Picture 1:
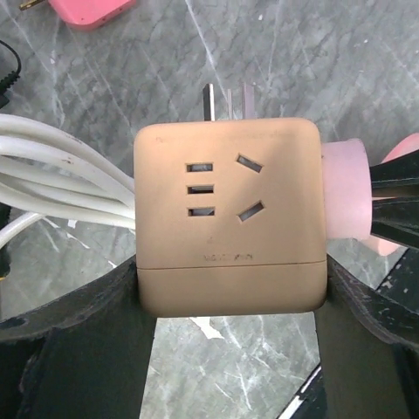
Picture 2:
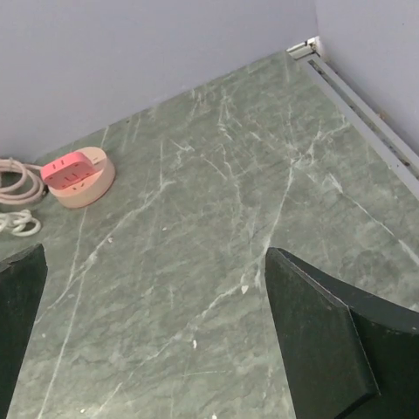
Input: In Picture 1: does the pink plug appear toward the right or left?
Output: left
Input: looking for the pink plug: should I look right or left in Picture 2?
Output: left
